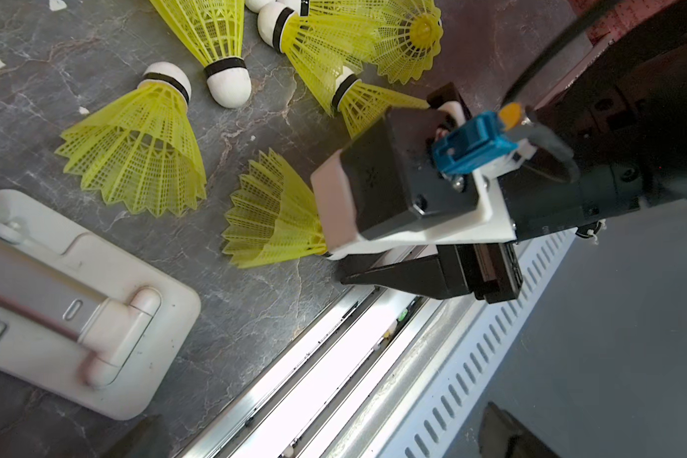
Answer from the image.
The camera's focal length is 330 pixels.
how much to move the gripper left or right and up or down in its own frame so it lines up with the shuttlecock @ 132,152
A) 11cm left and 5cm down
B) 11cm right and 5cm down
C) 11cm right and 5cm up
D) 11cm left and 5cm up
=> D) 11cm left and 5cm up
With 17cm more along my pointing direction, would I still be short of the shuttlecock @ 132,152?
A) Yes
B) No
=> B) No
